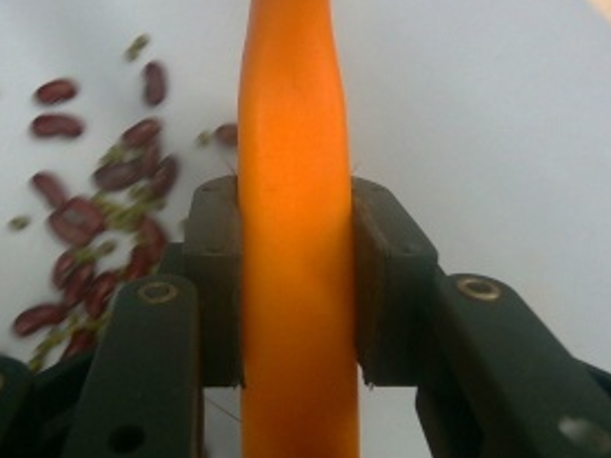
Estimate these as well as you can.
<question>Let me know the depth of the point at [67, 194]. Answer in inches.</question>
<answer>Approximately 6.2 inches.</answer>
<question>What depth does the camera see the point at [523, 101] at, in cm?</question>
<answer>Maybe 22.2 centimeters.</answer>
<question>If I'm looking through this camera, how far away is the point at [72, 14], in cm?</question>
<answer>It's about 17.1 centimeters away.</answer>
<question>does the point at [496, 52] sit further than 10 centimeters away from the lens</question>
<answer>yes</answer>
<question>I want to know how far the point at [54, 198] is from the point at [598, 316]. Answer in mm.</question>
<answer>~217 millimeters</answer>
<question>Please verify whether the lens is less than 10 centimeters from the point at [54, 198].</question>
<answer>no</answer>
